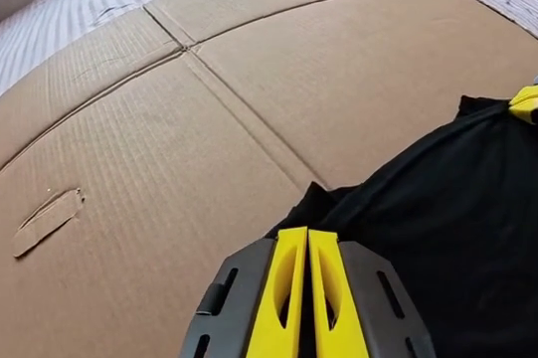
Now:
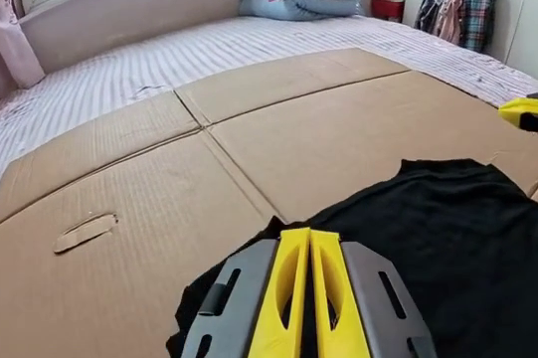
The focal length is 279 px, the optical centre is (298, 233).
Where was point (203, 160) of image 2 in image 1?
[191, 94]
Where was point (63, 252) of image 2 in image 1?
[23, 255]
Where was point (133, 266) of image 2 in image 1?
[115, 269]
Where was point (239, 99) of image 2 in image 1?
[230, 9]
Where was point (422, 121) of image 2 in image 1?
[466, 45]
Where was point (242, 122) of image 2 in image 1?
[239, 38]
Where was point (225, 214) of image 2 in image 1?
[234, 176]
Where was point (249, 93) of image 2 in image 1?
[242, 1]
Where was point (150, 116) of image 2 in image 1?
[115, 43]
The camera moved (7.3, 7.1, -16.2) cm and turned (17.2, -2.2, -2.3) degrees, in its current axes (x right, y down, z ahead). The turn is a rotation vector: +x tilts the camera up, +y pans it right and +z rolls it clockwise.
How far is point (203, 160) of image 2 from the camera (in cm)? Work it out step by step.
In image 1: (191, 94)
Lens distortion: too large to triangulate
Depth by eye ~ 66.3 cm
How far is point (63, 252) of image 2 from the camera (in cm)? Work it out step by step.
In image 1: (23, 255)
Lens distortion: too large to triangulate
Depth by eye ~ 47.5 cm
